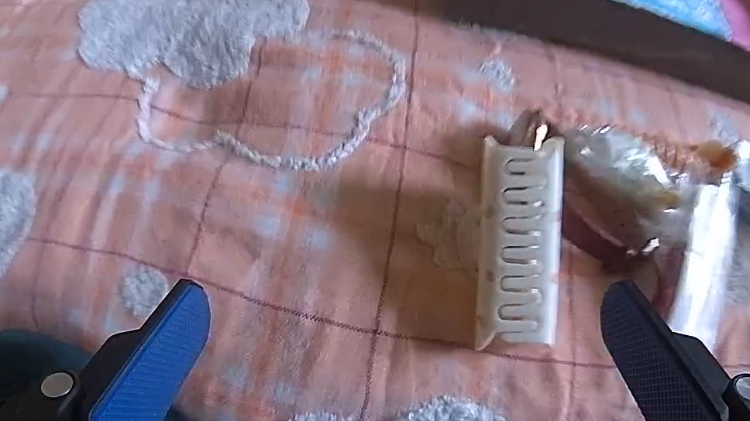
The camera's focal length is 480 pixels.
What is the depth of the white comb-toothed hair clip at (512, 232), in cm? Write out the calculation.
Real size ≈ 2.8 cm
Opposite edges: (479, 231), (561, 235)
Apparent size = sqrt((561 - 479)^2 + (235 - 231)^2) = 82 px
Depth = focal length * real size / apparent size = 480 * 2.8 / 82 = 16.4 cm
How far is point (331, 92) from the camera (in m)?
0.22
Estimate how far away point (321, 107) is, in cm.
21.6
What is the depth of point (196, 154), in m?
0.20
